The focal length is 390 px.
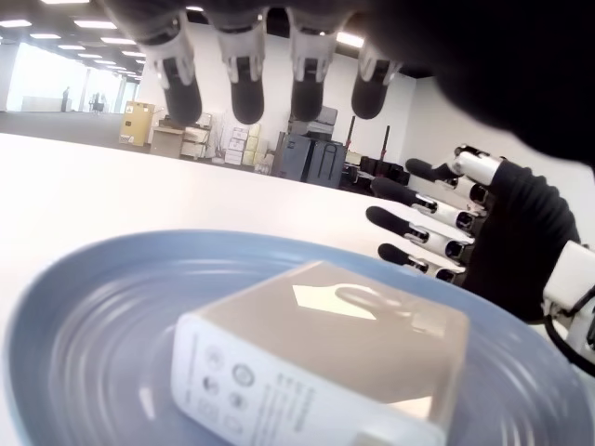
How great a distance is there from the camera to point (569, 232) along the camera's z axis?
0.165 meters

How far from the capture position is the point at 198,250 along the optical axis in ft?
0.553

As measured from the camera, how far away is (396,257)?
0.829 ft

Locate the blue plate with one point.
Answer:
(93, 307)

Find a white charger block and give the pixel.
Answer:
[320,358]
